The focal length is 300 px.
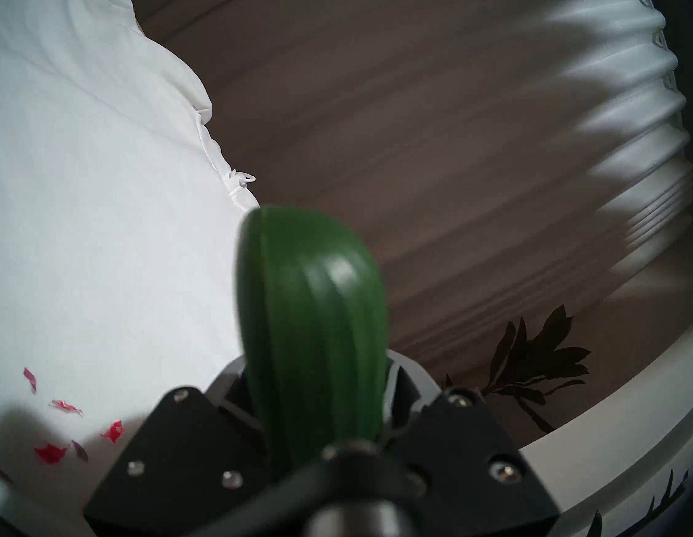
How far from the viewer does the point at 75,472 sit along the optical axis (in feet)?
0.271

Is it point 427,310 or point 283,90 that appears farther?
point 427,310

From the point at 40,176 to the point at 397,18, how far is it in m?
1.071

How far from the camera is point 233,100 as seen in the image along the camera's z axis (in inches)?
33.98

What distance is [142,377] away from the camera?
139mm

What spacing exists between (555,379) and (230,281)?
4.691ft

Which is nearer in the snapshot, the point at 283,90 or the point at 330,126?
the point at 283,90

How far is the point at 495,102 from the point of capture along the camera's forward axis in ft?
3.265

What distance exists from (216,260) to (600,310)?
6.620 feet

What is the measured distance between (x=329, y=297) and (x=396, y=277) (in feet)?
3.829

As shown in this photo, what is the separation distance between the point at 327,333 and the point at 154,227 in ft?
0.618

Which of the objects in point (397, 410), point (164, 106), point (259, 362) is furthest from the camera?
point (164, 106)

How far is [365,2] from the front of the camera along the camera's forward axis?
79.2 centimetres

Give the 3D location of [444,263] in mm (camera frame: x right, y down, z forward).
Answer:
(400, -20, 1218)

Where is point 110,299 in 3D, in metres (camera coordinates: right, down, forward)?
(-0.121, 0.017, 0.139)

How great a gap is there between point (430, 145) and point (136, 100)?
3.205 ft

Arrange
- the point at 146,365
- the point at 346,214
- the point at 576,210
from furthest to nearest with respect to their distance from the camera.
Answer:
the point at 576,210, the point at 346,214, the point at 146,365

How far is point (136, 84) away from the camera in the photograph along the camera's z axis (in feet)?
0.767

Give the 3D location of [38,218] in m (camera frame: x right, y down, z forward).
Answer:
(-0.142, -0.022, 0.109)

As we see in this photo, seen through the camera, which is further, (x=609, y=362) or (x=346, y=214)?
(x=609, y=362)

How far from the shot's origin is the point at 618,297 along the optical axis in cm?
152.4

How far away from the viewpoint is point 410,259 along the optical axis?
46.78 inches

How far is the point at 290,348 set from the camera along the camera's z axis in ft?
0.219
